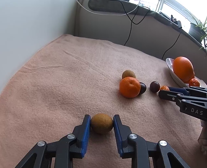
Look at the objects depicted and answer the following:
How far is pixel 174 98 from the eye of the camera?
5.80 inches

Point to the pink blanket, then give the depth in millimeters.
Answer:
[71, 81], 172 millimeters

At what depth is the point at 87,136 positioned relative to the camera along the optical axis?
87 mm

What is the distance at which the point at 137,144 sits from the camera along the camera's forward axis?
6.3cm

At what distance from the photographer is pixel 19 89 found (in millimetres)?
128

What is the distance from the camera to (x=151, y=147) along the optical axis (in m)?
0.06

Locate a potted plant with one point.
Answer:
(200, 27)

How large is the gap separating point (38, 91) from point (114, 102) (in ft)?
0.41

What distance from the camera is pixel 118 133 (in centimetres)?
8.1

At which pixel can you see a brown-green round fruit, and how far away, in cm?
[101, 123], 10.3 cm

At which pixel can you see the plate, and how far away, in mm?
(171, 70), 248 mm

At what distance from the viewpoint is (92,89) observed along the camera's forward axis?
0.17 metres

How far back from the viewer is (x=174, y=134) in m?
0.13

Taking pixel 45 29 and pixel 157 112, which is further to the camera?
pixel 45 29

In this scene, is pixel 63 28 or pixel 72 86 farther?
pixel 63 28

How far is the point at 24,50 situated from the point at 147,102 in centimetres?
27.1

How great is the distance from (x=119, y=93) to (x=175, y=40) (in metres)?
0.52

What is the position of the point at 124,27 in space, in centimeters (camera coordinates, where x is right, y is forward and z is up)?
(10.1, 42.0, 27.5)

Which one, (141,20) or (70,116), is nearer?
(70,116)

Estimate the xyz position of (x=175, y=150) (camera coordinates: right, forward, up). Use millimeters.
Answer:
(118, 103, -103)

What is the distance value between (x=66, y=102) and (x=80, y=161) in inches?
3.28
